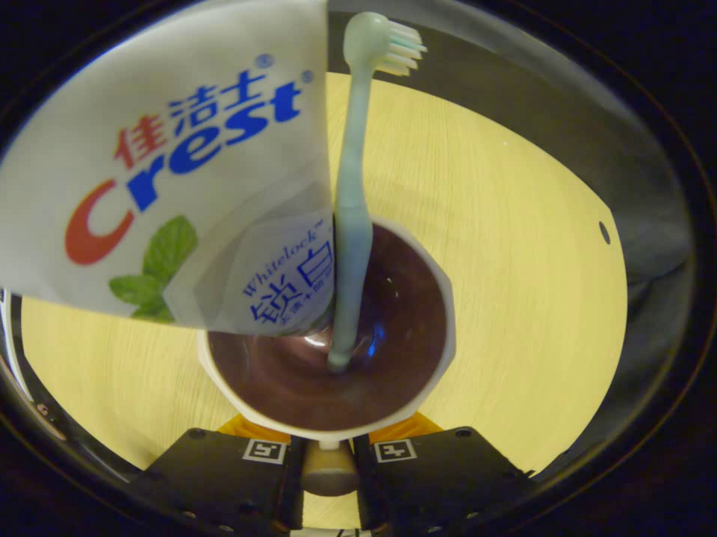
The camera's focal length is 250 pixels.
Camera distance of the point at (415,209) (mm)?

189 mm

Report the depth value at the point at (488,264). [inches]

7.4 in

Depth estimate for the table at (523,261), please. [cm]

20.2 cm

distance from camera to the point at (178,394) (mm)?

115 mm

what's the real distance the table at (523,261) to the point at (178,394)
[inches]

13.2 in

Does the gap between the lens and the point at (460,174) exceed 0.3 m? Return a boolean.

False

